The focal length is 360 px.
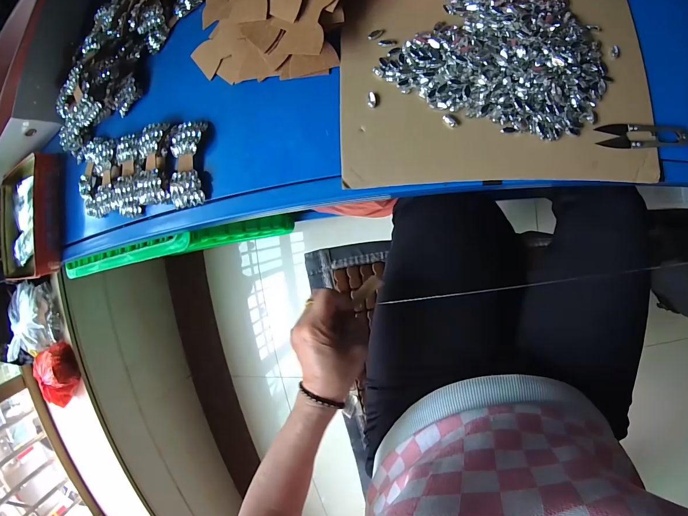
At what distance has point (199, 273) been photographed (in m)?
1.170

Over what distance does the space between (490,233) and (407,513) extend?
0.348 meters

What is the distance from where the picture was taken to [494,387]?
0.315m

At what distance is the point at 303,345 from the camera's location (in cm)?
33.5

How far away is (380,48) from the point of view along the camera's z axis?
0.280m

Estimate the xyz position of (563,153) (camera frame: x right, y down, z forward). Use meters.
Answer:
(0.177, -0.092, 0.247)

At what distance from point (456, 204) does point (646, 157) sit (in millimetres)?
229

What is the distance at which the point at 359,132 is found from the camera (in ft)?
0.970

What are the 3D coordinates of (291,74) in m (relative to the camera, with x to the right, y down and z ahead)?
(-0.058, -0.171, 0.303)

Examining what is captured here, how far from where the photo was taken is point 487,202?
0.435m

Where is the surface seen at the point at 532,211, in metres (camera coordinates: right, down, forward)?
(0.460, -0.121, 0.788)

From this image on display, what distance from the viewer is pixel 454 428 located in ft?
0.951

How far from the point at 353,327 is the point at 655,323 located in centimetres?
88.6

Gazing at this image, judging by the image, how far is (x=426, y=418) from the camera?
337 millimetres

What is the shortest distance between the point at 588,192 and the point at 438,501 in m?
0.407

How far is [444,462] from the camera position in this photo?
229 millimetres
